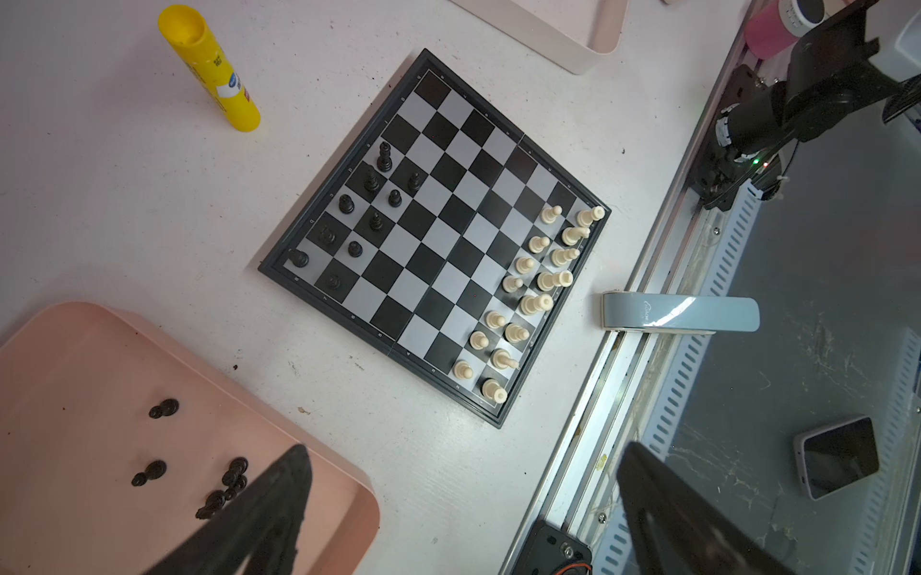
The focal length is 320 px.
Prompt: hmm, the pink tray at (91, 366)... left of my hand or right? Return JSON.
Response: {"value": "left"}

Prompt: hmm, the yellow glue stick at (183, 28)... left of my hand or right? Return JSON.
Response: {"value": "left"}

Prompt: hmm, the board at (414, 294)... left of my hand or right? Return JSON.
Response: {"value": "left"}

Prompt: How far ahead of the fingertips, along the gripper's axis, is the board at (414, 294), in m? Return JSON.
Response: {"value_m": 0.196}

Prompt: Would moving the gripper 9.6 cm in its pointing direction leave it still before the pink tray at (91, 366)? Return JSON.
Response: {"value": true}

